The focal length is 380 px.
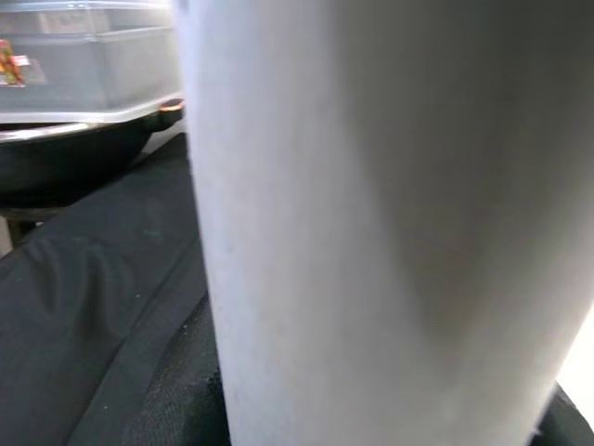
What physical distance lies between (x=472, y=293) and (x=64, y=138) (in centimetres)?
53.7

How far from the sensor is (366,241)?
4.9cm

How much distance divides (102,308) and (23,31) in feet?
1.252

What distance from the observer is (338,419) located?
60 mm

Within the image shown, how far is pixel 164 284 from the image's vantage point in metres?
0.309

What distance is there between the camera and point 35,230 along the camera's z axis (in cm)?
38.7

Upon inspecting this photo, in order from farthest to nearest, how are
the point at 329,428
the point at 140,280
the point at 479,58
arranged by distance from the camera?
the point at 140,280, the point at 329,428, the point at 479,58

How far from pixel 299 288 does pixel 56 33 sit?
1.759ft

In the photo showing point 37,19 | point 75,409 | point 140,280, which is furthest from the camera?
point 37,19

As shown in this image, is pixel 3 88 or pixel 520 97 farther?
pixel 3 88

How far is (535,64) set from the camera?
0.038 metres

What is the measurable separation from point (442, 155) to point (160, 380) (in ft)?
0.196

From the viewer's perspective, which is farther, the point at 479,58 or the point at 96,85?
the point at 96,85

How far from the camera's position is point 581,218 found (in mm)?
47

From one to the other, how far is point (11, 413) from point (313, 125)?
0.267m

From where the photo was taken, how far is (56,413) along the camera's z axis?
213 millimetres

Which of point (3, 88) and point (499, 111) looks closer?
point (499, 111)

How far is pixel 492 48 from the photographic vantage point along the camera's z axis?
0.123 ft

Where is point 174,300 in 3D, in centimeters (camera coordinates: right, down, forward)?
(-9.5, 6.4, 29.2)

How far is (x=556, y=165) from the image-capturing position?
0.042m

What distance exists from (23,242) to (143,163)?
7.83 inches

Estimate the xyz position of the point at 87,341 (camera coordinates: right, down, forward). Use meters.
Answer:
(-0.146, 0.086, 0.258)

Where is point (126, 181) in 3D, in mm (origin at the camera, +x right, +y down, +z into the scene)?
(-220, -48, 481)
